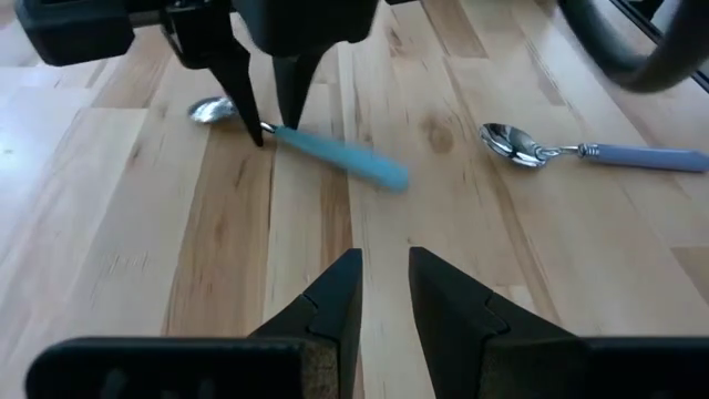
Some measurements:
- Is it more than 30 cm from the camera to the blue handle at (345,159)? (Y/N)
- N
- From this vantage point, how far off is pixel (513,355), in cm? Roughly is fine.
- 5 cm
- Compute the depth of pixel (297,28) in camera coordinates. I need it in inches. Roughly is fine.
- 5 in
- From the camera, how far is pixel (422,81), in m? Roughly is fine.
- 0.28 m
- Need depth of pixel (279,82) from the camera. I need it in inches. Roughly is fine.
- 8 in
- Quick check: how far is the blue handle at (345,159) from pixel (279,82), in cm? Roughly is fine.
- 6 cm
